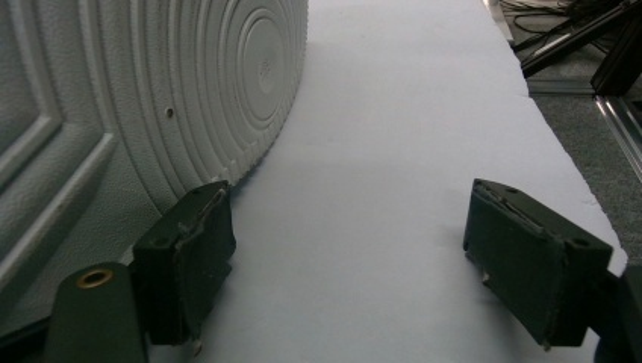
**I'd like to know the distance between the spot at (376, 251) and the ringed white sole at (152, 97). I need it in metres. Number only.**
0.076

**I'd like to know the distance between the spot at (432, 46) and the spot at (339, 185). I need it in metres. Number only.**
0.108

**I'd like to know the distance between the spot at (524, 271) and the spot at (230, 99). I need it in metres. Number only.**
0.091

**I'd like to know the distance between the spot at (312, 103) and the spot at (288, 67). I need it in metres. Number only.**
0.021

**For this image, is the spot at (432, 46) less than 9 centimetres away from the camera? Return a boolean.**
false

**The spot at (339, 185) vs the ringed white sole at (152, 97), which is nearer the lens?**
ringed white sole at (152, 97)

